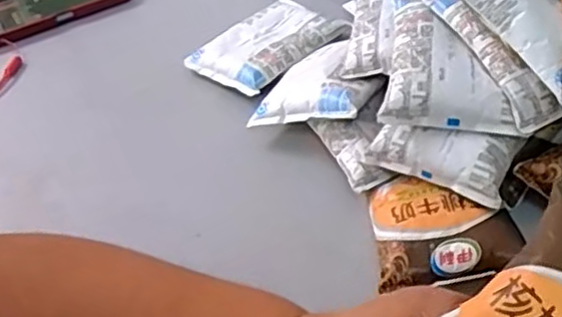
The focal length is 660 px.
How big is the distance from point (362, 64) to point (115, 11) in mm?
336

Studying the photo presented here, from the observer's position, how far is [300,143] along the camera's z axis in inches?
20.56

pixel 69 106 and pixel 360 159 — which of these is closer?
pixel 360 159

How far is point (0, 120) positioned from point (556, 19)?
47.6 cm

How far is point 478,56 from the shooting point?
43.4cm

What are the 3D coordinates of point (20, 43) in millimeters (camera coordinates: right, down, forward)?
(-266, -118, 686)

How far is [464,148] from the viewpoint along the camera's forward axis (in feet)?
1.373

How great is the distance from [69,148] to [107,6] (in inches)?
8.09

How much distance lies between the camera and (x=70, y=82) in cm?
64.5

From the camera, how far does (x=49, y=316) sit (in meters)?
0.340

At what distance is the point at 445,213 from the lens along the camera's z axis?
1.369 feet

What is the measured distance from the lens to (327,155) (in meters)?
0.503

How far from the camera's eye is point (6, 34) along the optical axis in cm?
68.8

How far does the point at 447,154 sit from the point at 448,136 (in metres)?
0.013

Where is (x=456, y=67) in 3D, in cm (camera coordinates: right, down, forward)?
(11.7, -6.1, 43.2)

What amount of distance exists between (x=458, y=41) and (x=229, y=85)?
0.681 ft

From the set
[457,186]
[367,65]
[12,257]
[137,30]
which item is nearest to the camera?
[12,257]

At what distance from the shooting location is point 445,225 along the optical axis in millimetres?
411

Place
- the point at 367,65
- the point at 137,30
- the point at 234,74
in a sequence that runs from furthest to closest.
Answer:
the point at 137,30, the point at 234,74, the point at 367,65

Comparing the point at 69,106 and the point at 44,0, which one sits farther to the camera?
the point at 44,0

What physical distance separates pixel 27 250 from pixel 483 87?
0.953ft

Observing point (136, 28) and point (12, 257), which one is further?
point (136, 28)

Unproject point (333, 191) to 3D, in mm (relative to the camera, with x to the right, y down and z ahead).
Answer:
(38, 23, 477)
